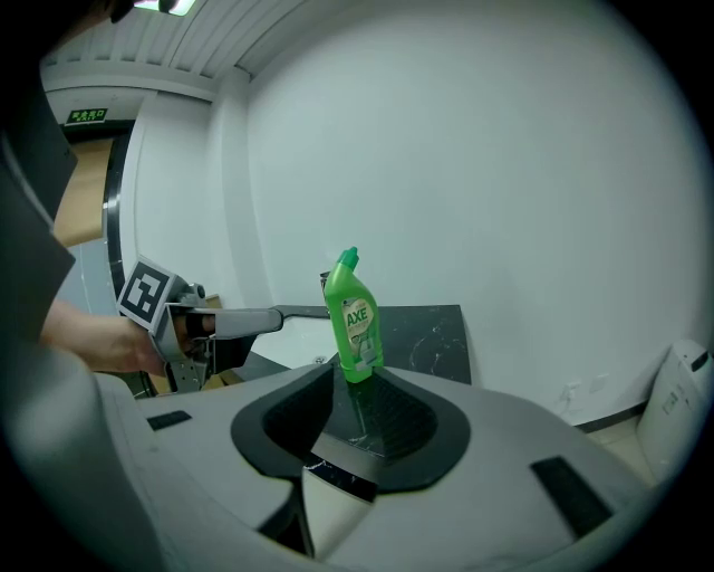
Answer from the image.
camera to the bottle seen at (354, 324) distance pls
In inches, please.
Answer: Approximately 10.5 inches.
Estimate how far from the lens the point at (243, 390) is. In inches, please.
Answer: Approximately 2.6 inches.
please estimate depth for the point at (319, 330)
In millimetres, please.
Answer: Roughly 582 millimetres from the viewpoint.
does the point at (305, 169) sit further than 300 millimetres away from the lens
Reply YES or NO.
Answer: YES
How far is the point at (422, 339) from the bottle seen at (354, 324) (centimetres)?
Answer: About 20.9 centimetres apart.
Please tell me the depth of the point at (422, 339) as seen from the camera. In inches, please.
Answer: Close to 14.9 inches.
